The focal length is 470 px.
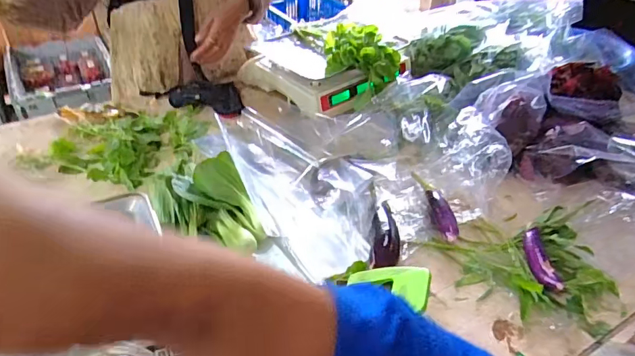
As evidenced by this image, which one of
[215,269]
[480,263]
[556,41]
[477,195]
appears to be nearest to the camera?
[215,269]

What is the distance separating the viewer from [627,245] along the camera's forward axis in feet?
2.611

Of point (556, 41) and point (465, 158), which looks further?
point (556, 41)

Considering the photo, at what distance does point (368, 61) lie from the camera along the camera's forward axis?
1030 millimetres

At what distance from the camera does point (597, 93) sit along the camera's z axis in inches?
37.33

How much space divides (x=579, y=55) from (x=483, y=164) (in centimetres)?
35.7

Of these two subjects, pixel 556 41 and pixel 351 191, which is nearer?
pixel 351 191

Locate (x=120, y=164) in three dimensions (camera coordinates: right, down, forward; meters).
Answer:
(-0.379, -0.025, 0.896)

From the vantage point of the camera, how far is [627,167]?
0.837m

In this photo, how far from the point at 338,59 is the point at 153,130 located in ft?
1.447

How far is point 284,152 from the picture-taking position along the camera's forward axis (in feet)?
3.090

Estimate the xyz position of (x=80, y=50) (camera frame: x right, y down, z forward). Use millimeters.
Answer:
(-1300, -697, 2553)

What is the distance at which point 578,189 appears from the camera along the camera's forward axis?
87.6 centimetres

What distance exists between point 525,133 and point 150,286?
89.0 cm

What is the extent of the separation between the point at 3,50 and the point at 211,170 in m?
2.273

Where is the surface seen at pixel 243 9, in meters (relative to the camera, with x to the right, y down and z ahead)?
(-0.173, -0.396, 1.091)

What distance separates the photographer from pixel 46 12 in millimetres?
1114

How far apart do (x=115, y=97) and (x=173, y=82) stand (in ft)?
0.576

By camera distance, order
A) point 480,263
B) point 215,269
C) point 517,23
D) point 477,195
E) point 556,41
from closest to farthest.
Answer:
1. point 215,269
2. point 480,263
3. point 477,195
4. point 556,41
5. point 517,23

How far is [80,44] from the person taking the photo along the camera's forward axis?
2556 millimetres

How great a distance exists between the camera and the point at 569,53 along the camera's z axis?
38.65 inches

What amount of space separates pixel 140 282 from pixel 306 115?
0.939 metres

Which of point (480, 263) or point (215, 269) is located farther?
point (480, 263)
